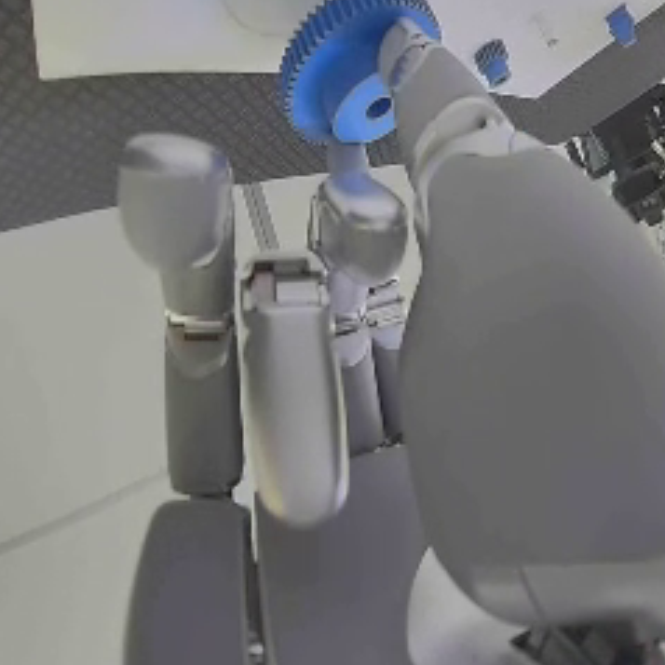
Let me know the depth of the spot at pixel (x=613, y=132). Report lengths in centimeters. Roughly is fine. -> 152 centimeters.
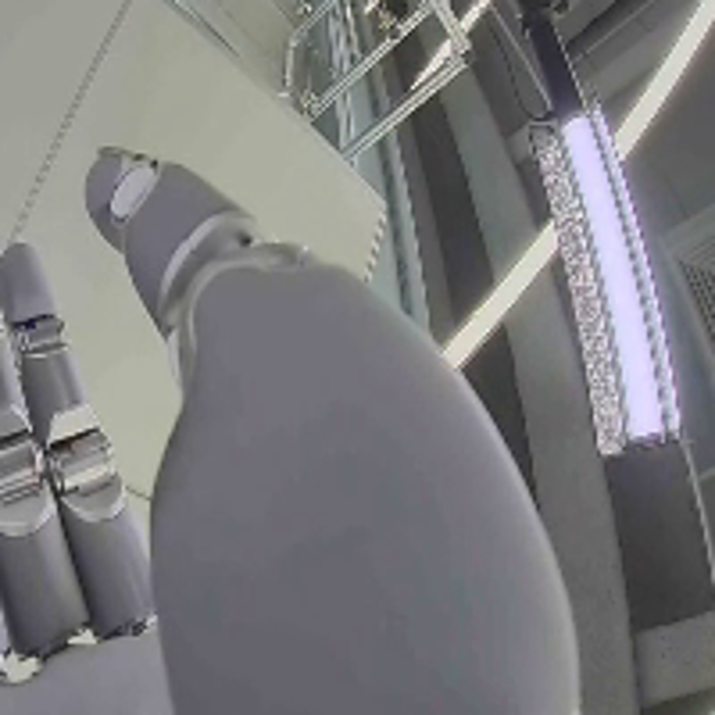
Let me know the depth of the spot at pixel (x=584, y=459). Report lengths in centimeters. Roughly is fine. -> 230 centimeters.
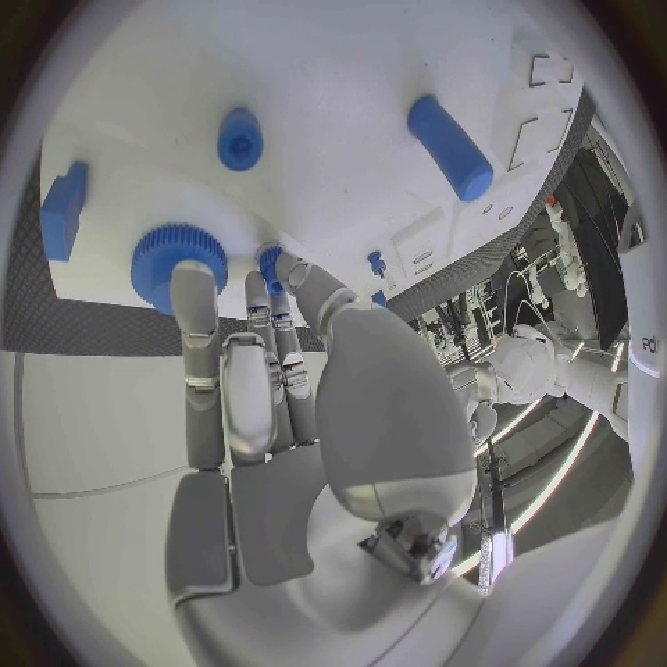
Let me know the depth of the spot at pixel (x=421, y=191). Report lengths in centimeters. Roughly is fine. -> 11 centimeters.
